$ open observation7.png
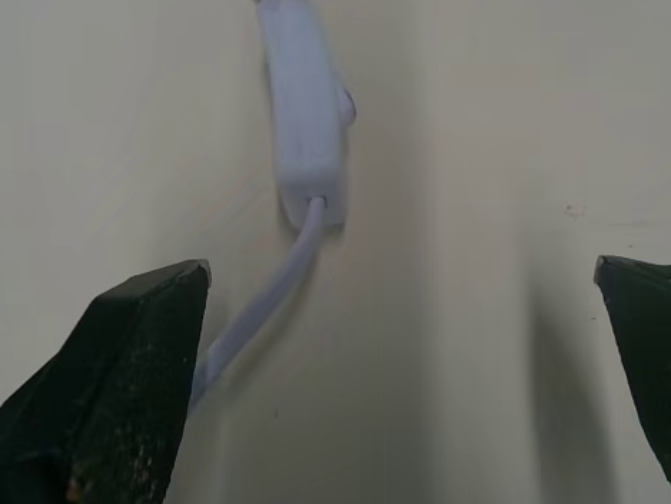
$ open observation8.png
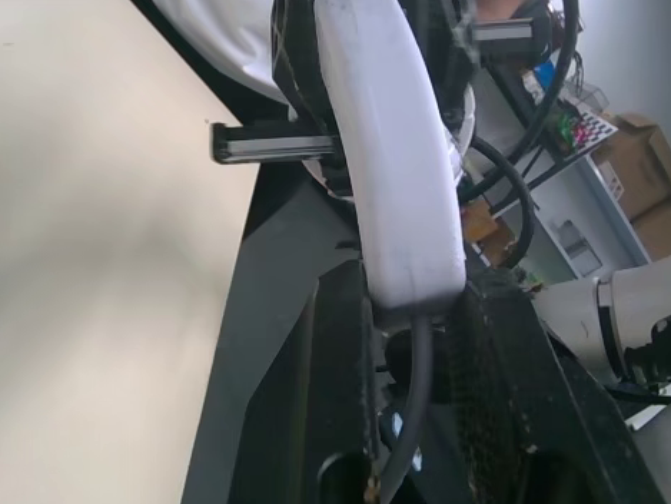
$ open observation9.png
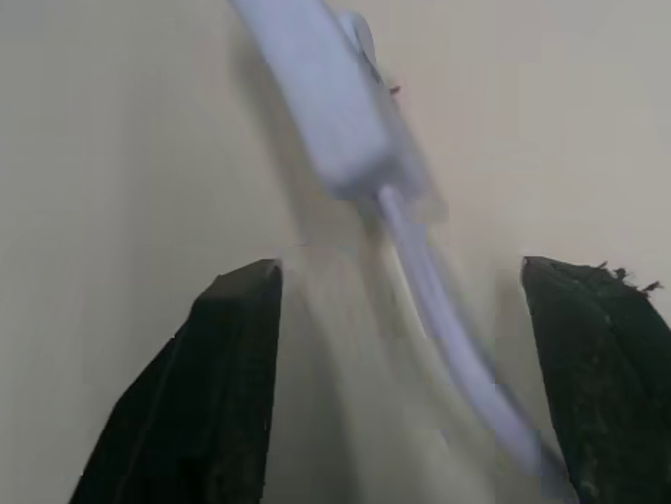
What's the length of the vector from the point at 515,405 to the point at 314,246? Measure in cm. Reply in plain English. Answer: Measured in 3D, the distance from the point at 515,405 to the point at 314,246 is 4.9 centimetres.
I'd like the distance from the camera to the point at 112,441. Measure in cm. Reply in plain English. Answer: The distance between the camera and the point at 112,441 comes out to 6.7 centimetres.
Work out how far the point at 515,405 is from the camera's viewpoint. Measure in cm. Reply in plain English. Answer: The point at 515,405 sits 9.5 centimetres from the camera.
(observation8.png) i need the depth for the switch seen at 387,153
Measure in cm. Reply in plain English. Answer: The switch seen at 387,153 sits 8.0 centimetres from the camera.
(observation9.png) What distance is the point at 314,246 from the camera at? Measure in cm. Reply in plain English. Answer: The z-distance from the camera to the point at 314,246 is 11.7 centimetres.
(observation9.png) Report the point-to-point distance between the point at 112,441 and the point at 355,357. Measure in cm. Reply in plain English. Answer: The distance of the point at 112,441 from the point at 355,357 is about 5.0 centimetres.
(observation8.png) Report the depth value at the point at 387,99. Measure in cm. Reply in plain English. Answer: In camera coordinates, the point at 387,99 has a depth of 8.3 centimetres.
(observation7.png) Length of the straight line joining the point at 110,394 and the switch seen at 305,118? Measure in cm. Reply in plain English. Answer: From the point at 110,394 to the switch seen at 305,118 it is 7.5 centimetres.
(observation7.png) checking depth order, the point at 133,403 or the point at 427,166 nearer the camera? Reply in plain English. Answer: Of the point at 133,403 and the point at 427,166, the one in front from the camera's view is the point at 133,403.
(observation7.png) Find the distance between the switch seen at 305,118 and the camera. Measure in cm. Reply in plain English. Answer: By my estimate, the switch seen at 305,118 is 12.3 centimetres from the camera.
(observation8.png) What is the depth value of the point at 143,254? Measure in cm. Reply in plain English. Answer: The camera is separated from the point at 143,254 by 38.0 centimetres.
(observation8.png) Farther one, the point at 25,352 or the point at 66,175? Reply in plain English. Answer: Out of the point at 25,352 and the point at 66,175, the one further from the camera is the point at 66,175.
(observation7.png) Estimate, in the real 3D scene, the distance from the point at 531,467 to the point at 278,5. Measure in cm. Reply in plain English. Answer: The distance separating the point at 531,467 and the point at 278,5 is roughly 12.1 centimetres.
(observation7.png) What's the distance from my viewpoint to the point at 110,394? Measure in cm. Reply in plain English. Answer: The photo places the point at 110,394 at a depth of 6.6 centimetres.
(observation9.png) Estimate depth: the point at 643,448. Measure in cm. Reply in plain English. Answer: Measured from the camera, the point at 643,448 is 6.5 centimetres away.
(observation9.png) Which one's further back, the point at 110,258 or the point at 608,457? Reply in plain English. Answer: Measured from the camera, the farther of the point at 110,258 and the point at 608,457 is the point at 110,258.
